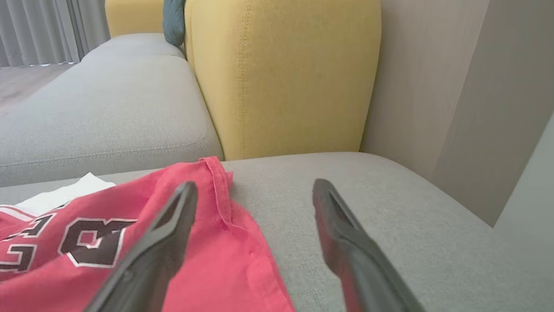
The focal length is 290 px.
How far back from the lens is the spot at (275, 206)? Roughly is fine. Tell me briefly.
The estimated depth of the spot at (275, 206) from the camera is 36 cm.
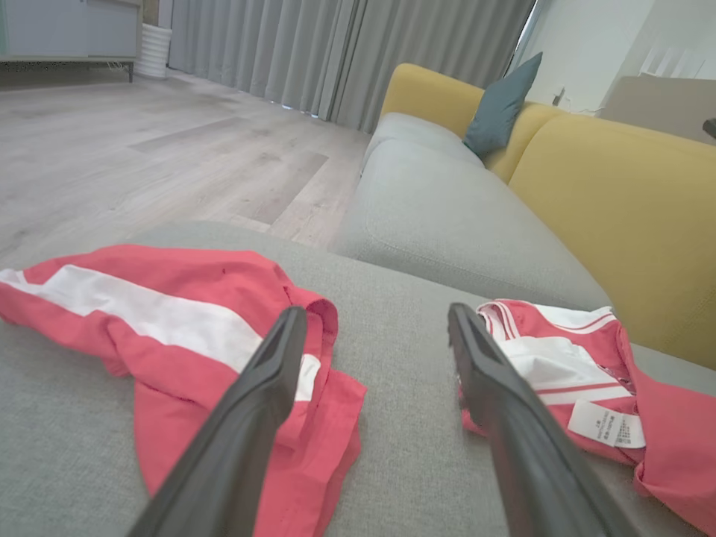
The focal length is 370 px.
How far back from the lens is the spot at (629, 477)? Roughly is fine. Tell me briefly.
The estimated depth of the spot at (629, 477) from the camera is 26 cm.
